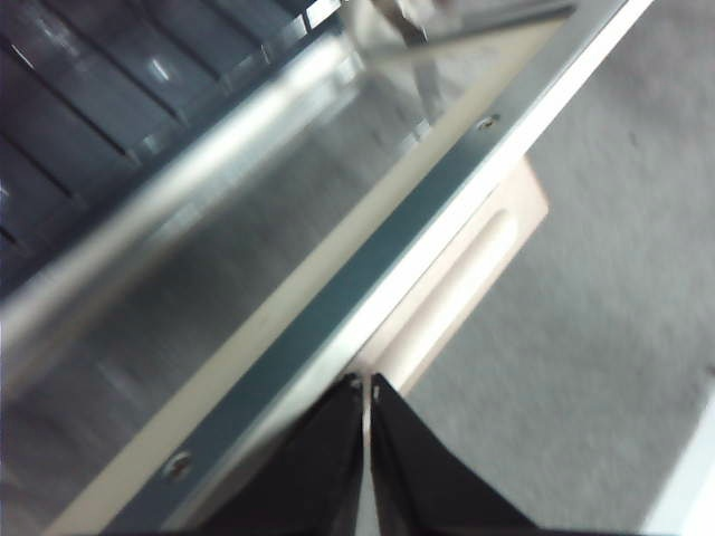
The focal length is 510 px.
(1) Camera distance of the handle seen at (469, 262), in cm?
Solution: 13.4 centimeters
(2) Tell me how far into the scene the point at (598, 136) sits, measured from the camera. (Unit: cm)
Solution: 34.3 centimeters
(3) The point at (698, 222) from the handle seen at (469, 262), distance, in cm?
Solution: 28.1 centimeters
